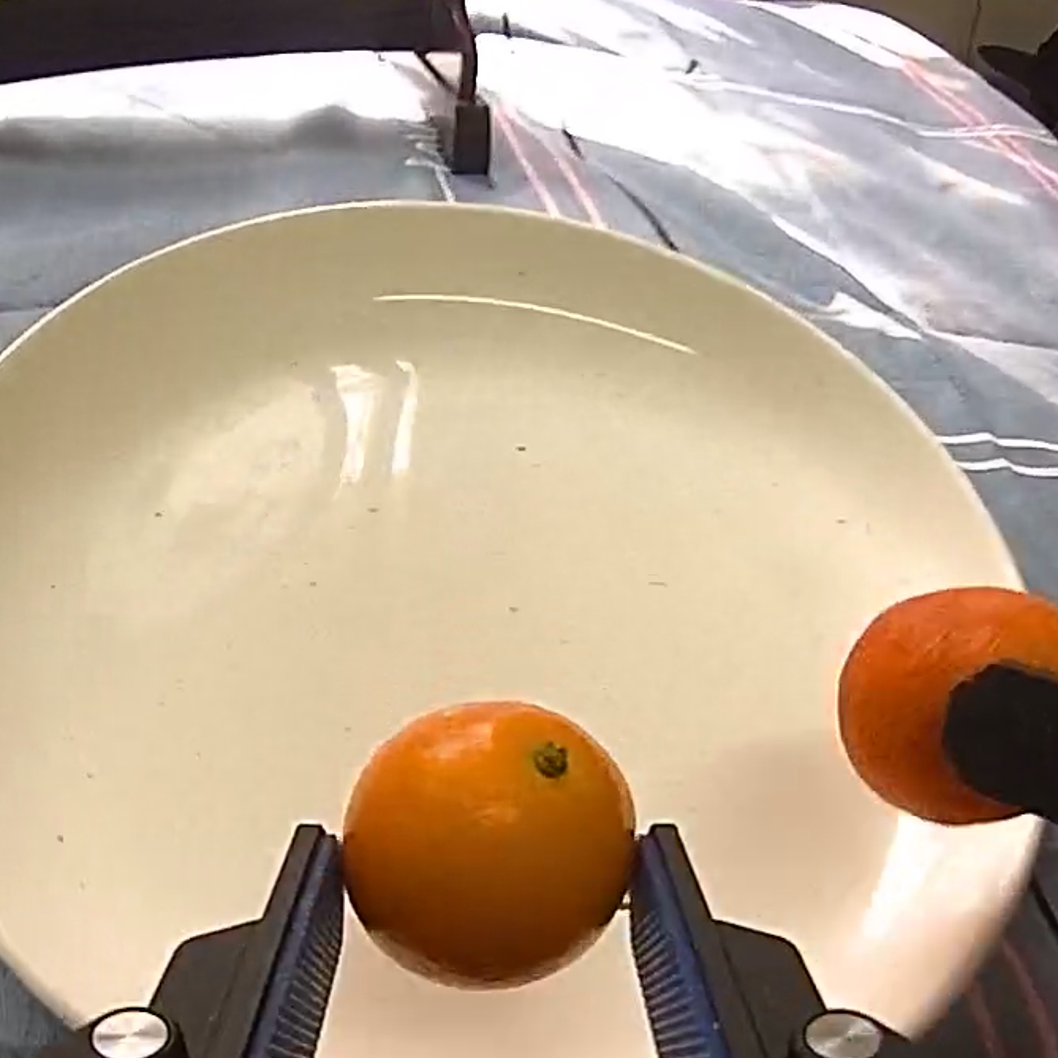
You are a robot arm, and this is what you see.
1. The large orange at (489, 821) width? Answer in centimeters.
3.4 centimeters
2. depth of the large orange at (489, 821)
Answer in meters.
0.106 meters
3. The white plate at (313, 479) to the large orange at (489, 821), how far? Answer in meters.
0.149 meters
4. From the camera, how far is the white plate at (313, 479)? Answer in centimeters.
23.7 centimeters
